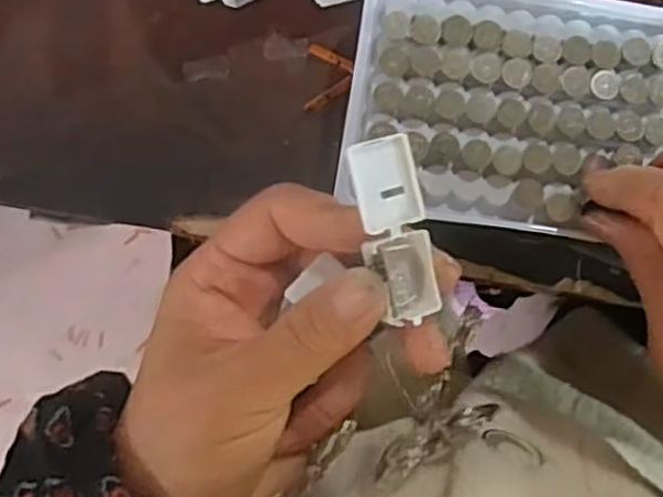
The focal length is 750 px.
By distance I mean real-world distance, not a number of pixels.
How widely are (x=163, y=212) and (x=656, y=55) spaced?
0.202 m

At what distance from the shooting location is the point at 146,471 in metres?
0.249

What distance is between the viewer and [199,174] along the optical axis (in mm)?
312

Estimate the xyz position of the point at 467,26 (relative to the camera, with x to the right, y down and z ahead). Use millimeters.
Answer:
(50, -83, 268)

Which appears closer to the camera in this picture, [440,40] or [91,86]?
[440,40]

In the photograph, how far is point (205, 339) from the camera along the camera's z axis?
0.255 metres

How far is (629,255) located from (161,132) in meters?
0.187

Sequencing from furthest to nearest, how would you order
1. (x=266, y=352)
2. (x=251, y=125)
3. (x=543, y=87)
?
(x=251, y=125), (x=543, y=87), (x=266, y=352)

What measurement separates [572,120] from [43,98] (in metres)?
0.205

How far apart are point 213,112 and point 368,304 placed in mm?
125

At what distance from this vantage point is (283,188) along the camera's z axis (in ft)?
0.829

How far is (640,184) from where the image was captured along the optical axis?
22.9 cm

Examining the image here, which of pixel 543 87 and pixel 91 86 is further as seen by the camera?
pixel 91 86

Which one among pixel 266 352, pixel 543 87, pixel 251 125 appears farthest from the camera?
pixel 251 125

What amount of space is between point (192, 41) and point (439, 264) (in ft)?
0.472

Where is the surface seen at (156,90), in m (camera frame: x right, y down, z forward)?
(-0.067, -0.064, 0.311)

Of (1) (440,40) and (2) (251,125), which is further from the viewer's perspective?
(2) (251,125)

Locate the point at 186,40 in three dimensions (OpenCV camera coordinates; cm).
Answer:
(-5.7, -8.4, 30.7)

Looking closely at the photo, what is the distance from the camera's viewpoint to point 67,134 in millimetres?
313

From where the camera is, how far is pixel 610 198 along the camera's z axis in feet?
0.800

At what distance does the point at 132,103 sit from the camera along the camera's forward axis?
1.023 feet

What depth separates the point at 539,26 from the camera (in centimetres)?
27.1
